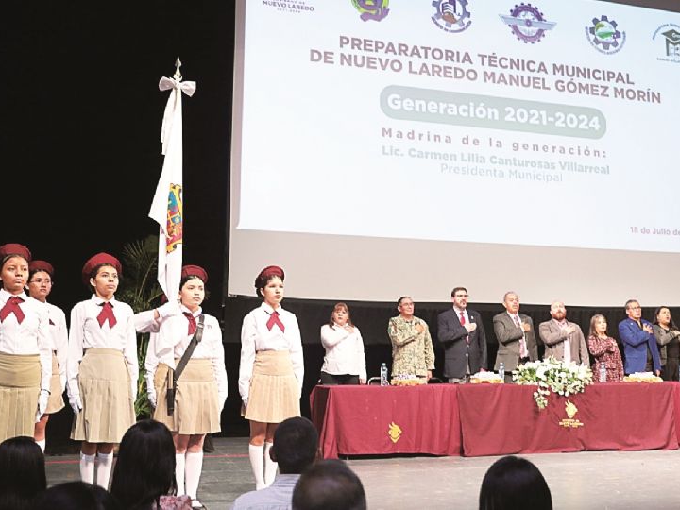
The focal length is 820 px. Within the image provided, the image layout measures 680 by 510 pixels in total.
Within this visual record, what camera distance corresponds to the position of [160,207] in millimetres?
5007

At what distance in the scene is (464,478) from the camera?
17.5 feet

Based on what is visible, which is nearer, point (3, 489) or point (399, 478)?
point (3, 489)

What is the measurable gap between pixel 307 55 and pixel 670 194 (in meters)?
3.87

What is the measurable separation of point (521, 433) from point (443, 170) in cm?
244

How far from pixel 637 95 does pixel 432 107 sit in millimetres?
2229

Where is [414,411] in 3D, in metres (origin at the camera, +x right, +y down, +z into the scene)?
(0.58, 1.23, 6.41)

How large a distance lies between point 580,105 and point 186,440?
5285mm

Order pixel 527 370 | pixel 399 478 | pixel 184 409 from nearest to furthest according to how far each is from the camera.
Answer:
1. pixel 184 409
2. pixel 399 478
3. pixel 527 370

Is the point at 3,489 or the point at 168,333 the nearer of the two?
the point at 3,489

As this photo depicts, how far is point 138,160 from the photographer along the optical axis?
773cm

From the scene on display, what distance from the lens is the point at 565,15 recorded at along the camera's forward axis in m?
7.98

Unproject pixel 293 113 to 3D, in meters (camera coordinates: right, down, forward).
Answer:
(-0.40, -1.22, 7.10)

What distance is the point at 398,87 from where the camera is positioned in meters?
7.43

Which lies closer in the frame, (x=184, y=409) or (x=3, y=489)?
(x=3, y=489)

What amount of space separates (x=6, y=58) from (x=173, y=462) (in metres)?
6.21

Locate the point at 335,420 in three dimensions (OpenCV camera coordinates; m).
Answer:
(-0.03, 1.25, 6.16)

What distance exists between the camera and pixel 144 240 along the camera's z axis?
7447 mm

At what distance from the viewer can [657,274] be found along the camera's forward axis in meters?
8.05

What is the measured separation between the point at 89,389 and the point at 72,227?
3633 millimetres

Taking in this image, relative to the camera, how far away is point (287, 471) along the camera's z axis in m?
2.31

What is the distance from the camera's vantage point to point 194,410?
173 inches

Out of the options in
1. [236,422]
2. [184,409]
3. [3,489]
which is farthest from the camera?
[236,422]
